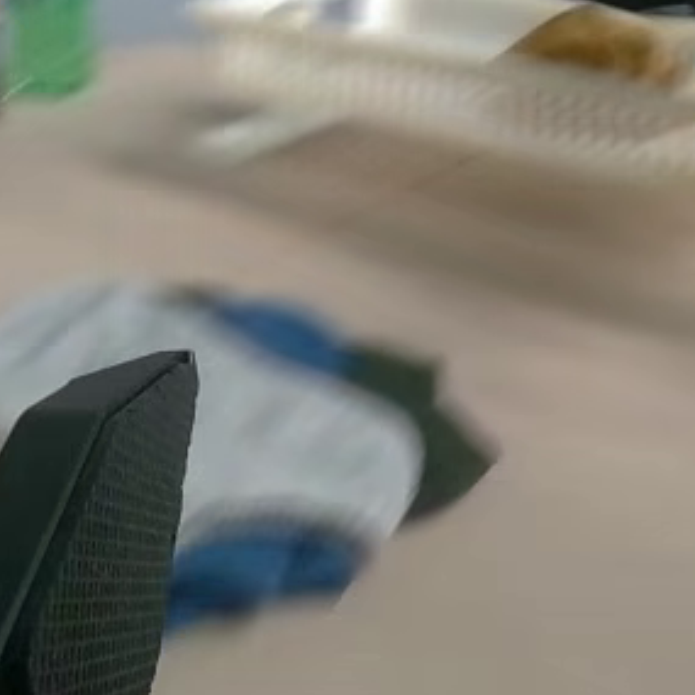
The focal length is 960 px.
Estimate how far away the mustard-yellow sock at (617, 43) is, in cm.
44.3
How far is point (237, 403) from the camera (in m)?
0.30
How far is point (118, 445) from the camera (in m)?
0.08
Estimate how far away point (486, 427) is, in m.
0.35
